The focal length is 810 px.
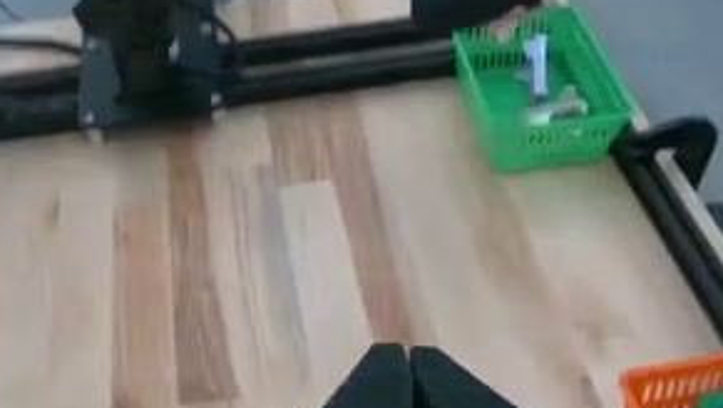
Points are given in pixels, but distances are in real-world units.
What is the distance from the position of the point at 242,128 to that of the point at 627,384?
387 mm

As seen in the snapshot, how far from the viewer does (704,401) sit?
470 millimetres

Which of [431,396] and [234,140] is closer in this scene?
[431,396]

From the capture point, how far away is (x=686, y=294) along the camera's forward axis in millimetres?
565

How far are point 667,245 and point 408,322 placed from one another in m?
0.201

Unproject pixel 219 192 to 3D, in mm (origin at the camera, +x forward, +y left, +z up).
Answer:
(643, 114, 8)

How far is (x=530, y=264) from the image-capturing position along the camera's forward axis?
0.587 metres

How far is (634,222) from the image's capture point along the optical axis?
0.614 metres

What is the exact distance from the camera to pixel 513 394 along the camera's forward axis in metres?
0.513

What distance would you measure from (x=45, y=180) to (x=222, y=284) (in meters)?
0.193

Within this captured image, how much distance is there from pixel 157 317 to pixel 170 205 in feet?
0.359

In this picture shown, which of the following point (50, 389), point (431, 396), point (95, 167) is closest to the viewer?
point (431, 396)

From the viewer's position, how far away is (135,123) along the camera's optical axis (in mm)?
682

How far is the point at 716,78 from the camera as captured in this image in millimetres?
2108

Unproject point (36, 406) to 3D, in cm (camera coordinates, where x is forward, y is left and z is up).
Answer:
(50.9, 21.1, -13.1)

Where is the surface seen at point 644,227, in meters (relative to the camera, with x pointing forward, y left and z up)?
(0.610, -0.211, -0.018)

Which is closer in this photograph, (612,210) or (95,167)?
(612,210)

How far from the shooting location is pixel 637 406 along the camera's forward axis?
44.2 centimetres

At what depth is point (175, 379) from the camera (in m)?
0.523

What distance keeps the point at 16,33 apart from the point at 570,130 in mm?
543

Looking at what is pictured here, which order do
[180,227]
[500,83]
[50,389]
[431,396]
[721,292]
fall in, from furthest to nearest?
[500,83] → [180,227] → [721,292] → [50,389] → [431,396]

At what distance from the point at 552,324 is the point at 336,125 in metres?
0.258

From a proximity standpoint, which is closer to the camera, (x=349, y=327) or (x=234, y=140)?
(x=349, y=327)
